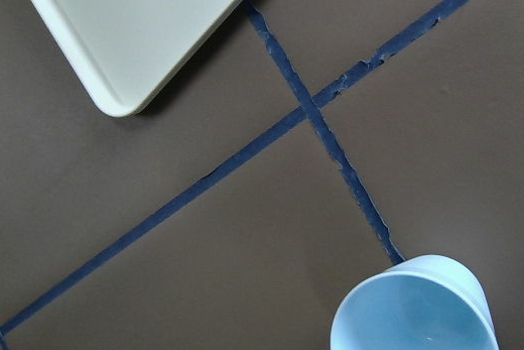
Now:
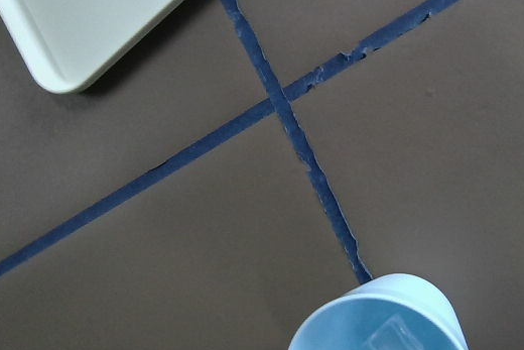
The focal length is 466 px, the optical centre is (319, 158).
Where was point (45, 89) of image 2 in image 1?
[107, 114]
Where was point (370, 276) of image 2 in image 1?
[402, 259]
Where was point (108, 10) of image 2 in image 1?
[154, 40]
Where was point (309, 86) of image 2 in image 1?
[336, 92]
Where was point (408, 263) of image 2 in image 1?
[436, 246]
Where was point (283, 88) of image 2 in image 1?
[313, 96]
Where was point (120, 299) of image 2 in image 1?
[185, 292]
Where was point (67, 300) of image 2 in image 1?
[139, 296]
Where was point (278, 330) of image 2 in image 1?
[325, 312]
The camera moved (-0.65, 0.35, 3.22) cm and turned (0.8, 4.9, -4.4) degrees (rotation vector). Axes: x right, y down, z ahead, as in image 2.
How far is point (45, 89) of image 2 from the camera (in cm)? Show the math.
Same point in image 1: (107, 114)
Lens distortion: small
Without the rotation = (107, 114) rotated by (-0.8, -4.9, 4.4) degrees = (61, 100)
Disparity in x = 61 - 45 = 16 px
Pixels from centre = 61 - 319 = -258 px
Depth = (focal length × move right - pixels from centre × move ahead) / disparity = (466 × (-0.65) - (-258) × 3.22) / 16 = (-302.9 - (-830.76)) / 16 = 527.86 / 16 = 33.0 cm
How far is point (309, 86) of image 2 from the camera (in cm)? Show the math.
Same point in image 1: (336, 92)
Lens distortion: small
Without the rotation = (336, 92) rotated by (-0.8, -4.9, 4.4) degrees = (301, 99)
Disparity in y = 99 - 86 = 13 px
Pixels from centre = 99 - 158 = -59 px
Depth = (focal length × move down - pixels from centre × move ahead) / disparity = (466 × 0.35 - (-59) × 3.22) / 13 = (163.1 - (-189.98)) / 13 = 353.08 / 13 = 27.2 cm
